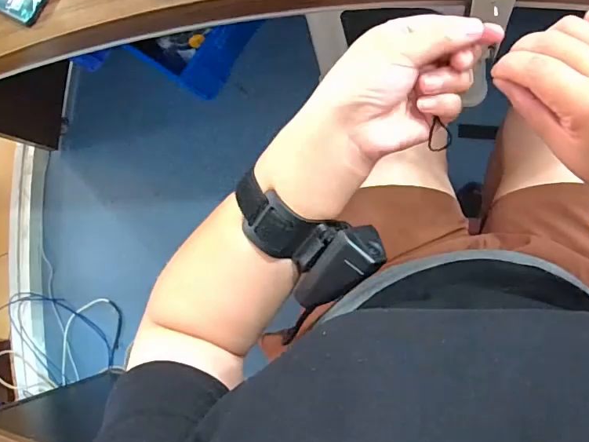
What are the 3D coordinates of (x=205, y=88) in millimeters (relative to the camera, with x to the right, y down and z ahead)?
(-224, -318, 1140)

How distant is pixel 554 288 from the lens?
0.39 m

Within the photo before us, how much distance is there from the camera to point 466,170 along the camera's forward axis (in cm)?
101.0

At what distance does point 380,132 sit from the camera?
0.951ft

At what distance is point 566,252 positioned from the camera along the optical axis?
422 mm

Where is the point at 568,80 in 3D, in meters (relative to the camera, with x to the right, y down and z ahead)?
(0.138, -0.075, 0.214)

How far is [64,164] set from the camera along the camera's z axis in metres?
1.31

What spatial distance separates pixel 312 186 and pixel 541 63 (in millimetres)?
156

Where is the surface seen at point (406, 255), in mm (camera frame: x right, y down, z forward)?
(113, 35, 482)

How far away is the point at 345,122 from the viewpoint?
28.2 centimetres

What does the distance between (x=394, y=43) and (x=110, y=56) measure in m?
1.07

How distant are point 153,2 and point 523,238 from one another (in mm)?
425

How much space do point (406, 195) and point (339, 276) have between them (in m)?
0.22

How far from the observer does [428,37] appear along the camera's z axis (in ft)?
0.87

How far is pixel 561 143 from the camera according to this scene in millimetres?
242

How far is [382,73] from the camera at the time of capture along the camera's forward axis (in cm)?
27.1
